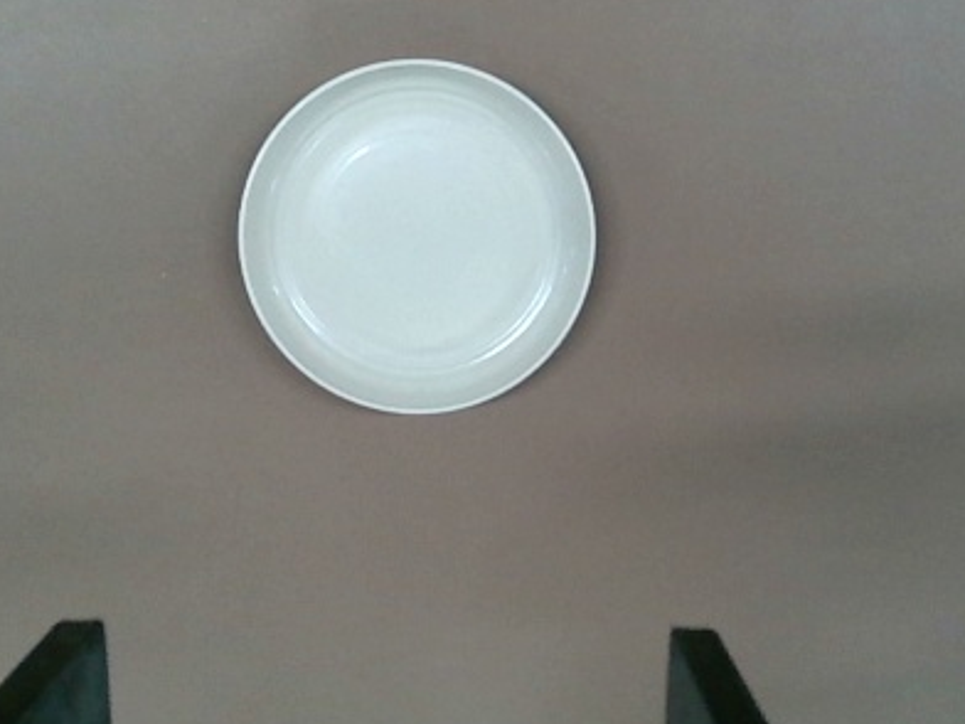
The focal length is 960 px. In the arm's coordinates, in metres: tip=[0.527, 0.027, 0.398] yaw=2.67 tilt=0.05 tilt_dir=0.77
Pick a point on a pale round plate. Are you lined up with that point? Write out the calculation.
Pale round plate: at (417, 217)
Going straight down, the gripper lands at: (444, 293)
Gap right in the picture ≈ -0.015 m
Gap up in the picture ≈ 0.045 m
Picture right, in the arm's axes = (cos(yaw), sin(yaw)) = (cos(2.67), sin(2.67)) = (-0.891, 0.454)
Picture up, in the arm's axes = (-sin(yaw), cos(yaw)) = (-0.454, -0.891)
Move = gap right × picture right + gap up × picture up = -0.015 × (-0.891, 0.454) + 0.045 × (-0.454, -0.891) = (-0.007, -0.047) m
Target = tip + move = (0.527, 0.027) + (-0.007, -0.047) = (0.520, -0.020) m
Distance to move = √((-0.007)² + (-0.047)²) = 0.048 m
Lined up (within 0.02 m)? 0.048 ≥ 0.02, so no
